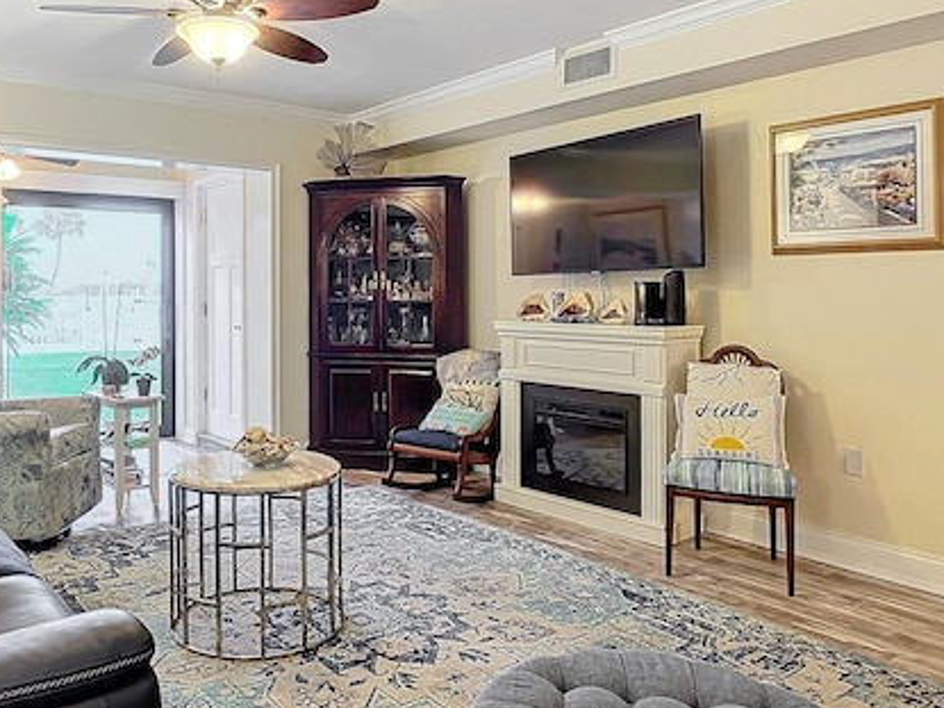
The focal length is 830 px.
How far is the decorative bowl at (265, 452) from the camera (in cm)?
300.6
